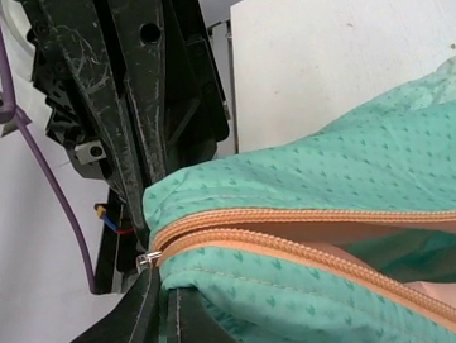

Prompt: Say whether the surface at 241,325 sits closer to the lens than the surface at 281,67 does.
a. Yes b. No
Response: a

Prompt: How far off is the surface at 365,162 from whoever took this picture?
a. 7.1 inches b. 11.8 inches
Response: a

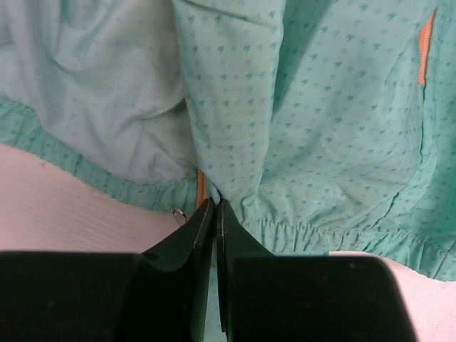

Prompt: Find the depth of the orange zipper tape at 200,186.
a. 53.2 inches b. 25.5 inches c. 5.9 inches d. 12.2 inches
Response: c

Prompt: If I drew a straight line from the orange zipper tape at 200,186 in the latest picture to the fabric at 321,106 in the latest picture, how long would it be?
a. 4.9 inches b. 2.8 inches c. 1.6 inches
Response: b

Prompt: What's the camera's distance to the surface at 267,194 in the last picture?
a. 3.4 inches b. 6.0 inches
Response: b

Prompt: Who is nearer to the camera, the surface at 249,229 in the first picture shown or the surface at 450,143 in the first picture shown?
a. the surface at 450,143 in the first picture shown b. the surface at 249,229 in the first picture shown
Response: b

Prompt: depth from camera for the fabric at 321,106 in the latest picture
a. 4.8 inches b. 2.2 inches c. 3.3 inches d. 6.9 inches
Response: a

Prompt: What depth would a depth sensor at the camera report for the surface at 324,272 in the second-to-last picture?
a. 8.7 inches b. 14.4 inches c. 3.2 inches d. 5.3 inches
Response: d

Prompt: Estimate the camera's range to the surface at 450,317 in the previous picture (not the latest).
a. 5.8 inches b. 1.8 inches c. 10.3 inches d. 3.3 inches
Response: a

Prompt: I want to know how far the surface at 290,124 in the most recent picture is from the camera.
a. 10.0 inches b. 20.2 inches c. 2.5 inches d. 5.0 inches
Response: d

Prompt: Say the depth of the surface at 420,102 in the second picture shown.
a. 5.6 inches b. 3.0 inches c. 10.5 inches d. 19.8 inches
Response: a

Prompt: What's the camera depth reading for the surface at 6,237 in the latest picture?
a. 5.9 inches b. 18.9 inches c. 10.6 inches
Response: a

